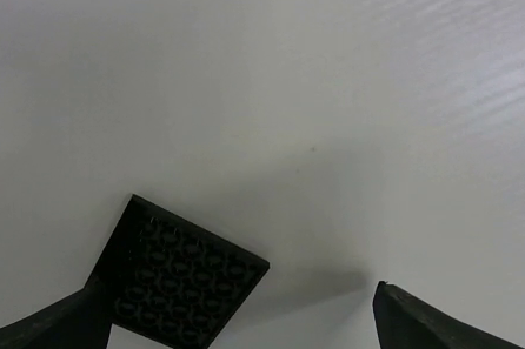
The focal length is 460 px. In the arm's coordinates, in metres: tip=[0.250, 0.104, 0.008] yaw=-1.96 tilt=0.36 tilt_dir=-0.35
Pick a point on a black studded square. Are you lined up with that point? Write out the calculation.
Black studded square: pixel (178, 280)
Going straight down, the gripper lands at: (242, 286)
Offset right in the picture ≈ -0.021 m
Offset up in the picture ≈ 0.002 m
Picture right, in the arm's axes = (cos(yaw), sin(yaw)) = (cos(-1.96), sin(-1.96)) = (-0.379, -0.925)
Picture up, in the arm's axes = (-sin(yaw), cos(yaw)) = (0.925, -0.379)
Move = offset right * picture right + offset up * picture up = -0.021 * (-0.379, -0.925) + 0.002 * (0.925, -0.379) = (0.010, 0.019) m
Target = tip + move = (0.250, 0.104) + (0.010, 0.019) = (0.260, 0.123) m
Length of the move = sqrt(0.010^2 + 0.019^2) = 0.021 m
Lined up (within 0.02 m)? 0.021 >= 0.02, so no
